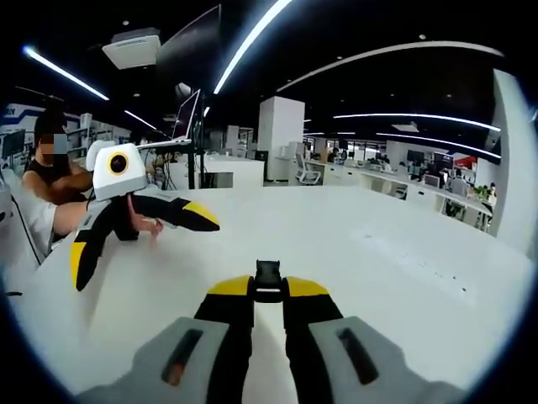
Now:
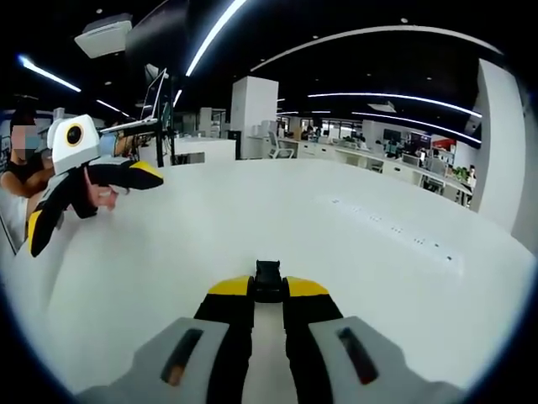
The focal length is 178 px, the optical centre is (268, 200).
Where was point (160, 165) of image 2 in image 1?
[192, 186]
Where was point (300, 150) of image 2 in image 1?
[326, 173]
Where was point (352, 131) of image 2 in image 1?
[377, 153]
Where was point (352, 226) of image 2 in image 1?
[379, 262]
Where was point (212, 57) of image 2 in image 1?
[239, 76]
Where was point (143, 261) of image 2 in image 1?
[191, 291]
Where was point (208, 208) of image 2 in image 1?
[249, 240]
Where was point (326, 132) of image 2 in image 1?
[351, 154]
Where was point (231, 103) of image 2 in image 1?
[258, 122]
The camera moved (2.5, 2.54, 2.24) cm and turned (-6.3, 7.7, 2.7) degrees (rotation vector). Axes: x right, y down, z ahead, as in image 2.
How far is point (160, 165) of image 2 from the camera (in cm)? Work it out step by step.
Match in image 1: (192, 186)
Lens distortion: too large to triangulate
Estimated depth ≈ 80.0 cm
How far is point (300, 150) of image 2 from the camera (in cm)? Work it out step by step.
Match in image 1: (326, 173)
Lens distortion: small
Without the rotation = (326, 173) rotated by (6.3, -7.7, -2.7) degrees = (300, 152)
Disparity in y = 152 − 150 = 2 px, too small to triangulate
Estimated depth ≈ 295.9 cm
